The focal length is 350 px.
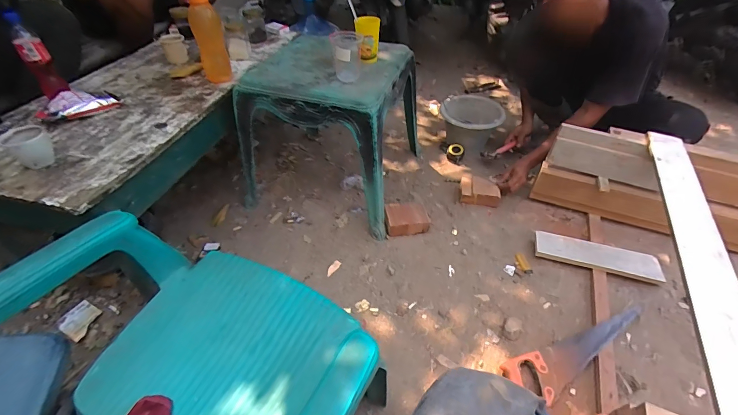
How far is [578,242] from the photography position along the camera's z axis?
103.5 centimetres

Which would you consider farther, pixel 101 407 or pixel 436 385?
pixel 101 407

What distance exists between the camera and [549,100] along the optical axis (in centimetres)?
122.2

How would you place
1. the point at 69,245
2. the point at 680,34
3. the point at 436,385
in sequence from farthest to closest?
the point at 680,34
the point at 69,245
the point at 436,385

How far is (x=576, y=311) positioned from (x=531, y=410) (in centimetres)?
65.0

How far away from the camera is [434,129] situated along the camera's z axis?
1511 millimetres

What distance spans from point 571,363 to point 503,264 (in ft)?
0.988

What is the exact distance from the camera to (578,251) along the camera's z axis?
3.248 ft

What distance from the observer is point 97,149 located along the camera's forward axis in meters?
0.762

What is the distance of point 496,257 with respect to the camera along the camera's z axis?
3.449 ft

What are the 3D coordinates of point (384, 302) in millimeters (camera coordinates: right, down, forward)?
(42, 260, 954)

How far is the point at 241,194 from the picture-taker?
48.71 inches

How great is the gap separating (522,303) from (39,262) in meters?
1.013

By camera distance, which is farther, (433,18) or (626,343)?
(433,18)

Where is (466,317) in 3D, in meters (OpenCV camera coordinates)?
(0.258, 0.290, 0.922)

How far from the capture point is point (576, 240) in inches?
41.11

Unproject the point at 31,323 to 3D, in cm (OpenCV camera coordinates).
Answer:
(-80.4, 27.7, 83.1)

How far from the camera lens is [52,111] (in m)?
0.780

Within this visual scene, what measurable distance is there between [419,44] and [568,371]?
86.52 inches

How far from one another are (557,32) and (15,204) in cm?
149.9

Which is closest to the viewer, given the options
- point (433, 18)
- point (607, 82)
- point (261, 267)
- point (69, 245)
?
point (69, 245)

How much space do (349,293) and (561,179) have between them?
2.475 feet

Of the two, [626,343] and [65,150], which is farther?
[626,343]
